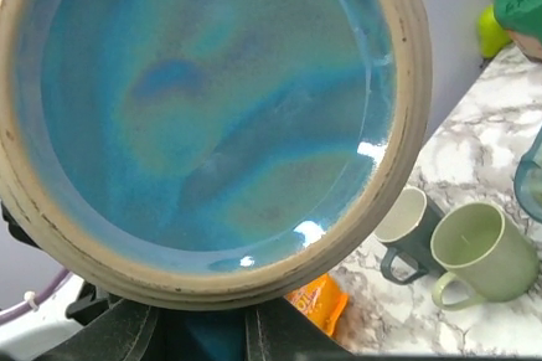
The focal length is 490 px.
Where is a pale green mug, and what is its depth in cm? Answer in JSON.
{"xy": [489, 263], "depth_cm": 51.0}
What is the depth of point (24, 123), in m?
0.079
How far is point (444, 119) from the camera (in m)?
0.863
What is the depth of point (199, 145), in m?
0.090
